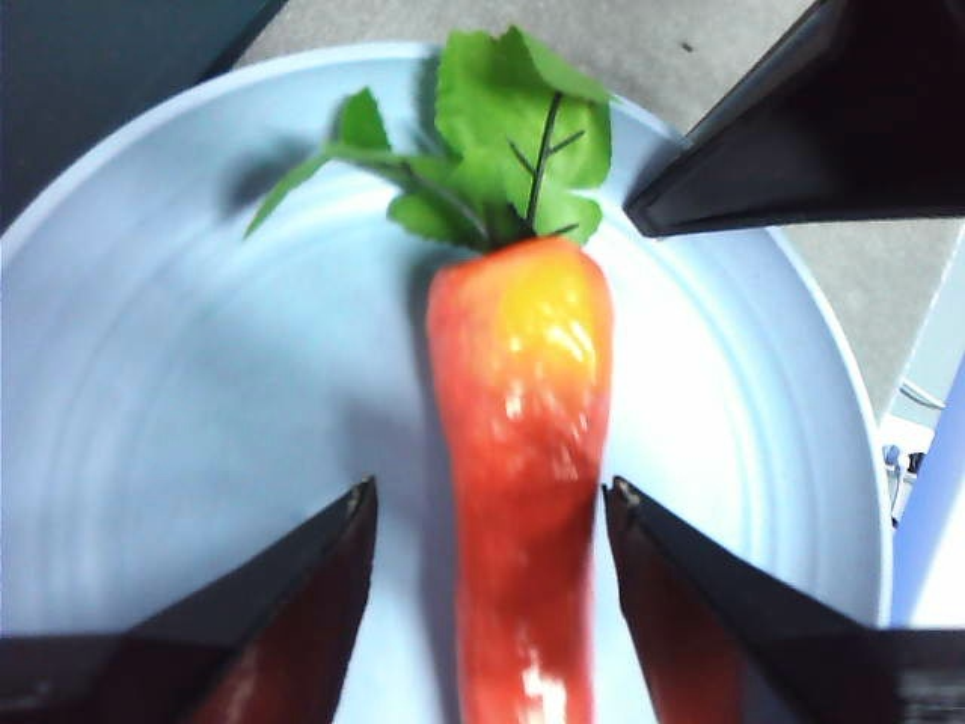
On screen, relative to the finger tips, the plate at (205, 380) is higher.
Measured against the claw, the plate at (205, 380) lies left.
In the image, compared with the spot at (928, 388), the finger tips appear lower.
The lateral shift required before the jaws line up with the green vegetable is 7 millimetres to the right.
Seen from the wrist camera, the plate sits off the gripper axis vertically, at 13 millimetres up.
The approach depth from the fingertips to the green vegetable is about 69 millimetres.
